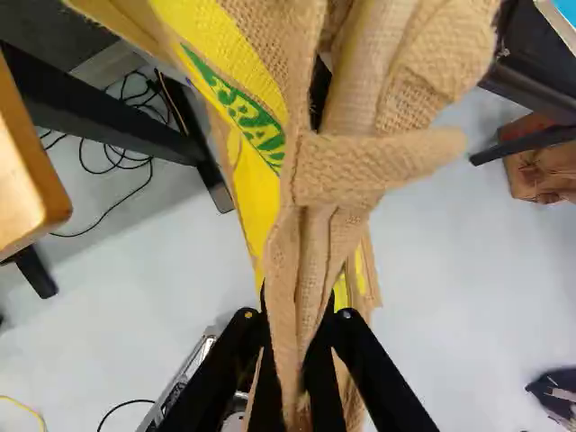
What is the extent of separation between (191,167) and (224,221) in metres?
0.248

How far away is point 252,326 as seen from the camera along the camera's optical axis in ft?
0.398

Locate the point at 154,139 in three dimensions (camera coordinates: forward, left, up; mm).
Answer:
(489, 326, 195)

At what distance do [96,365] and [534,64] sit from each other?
68.09 inches

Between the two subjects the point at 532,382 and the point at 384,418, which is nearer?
the point at 384,418

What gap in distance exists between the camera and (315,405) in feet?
0.270

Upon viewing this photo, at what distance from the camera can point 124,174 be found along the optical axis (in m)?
0.855

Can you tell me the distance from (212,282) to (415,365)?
3.147 ft

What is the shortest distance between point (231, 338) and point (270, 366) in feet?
0.083

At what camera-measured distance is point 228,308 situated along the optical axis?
912 millimetres

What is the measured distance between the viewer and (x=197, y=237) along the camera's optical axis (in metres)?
0.880

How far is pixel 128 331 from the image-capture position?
0.924 m

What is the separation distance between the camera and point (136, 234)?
0.882 metres

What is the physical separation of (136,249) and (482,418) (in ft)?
5.830

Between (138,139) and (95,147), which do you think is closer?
(138,139)

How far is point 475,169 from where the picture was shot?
0.838 meters

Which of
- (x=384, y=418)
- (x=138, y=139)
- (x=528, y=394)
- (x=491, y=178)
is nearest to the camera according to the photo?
(x=384, y=418)

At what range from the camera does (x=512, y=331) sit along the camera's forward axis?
916 mm

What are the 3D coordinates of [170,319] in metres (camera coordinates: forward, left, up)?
(0.919, 0.543, -0.415)

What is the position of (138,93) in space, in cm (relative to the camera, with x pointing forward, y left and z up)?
(81.8, 61.4, 50.7)

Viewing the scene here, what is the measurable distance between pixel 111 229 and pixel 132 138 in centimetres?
66.3

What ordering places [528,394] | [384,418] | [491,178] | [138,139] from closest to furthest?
[384,418] < [138,139] < [491,178] < [528,394]

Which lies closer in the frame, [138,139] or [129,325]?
[138,139]
